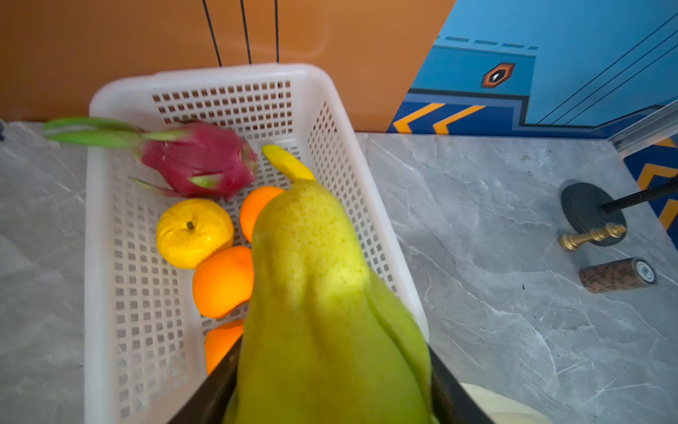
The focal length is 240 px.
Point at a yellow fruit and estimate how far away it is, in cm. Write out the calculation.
Position in the image: (194, 233)
Opposite edges: (176, 204), (208, 257)
Span in pixels = √((208 - 176)² + (257 - 204)²) = 62 px
Physical span ≈ 6.4 cm
Depth = focal length × physical span / span in pixels = 240 × 6.4 / 62 = 24.8 cm
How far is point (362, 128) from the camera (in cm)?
44.9
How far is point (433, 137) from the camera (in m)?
0.45
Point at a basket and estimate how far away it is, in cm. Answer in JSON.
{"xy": [279, 103], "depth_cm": 33.1}
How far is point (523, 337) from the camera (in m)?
0.34
